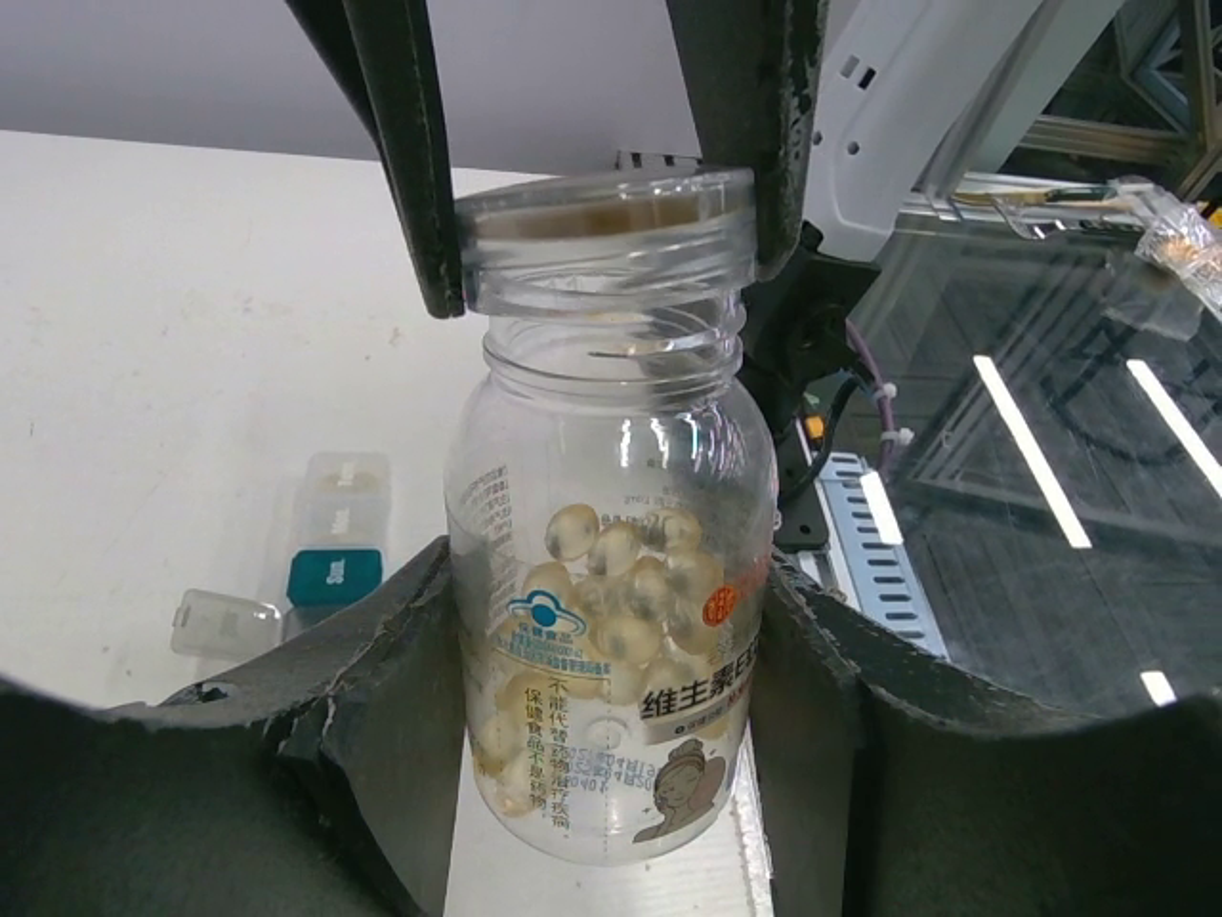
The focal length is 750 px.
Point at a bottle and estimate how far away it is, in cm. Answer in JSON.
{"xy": [613, 463], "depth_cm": 9.4}
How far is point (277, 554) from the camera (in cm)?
36.6
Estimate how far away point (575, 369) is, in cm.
9.0
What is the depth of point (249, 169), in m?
0.556
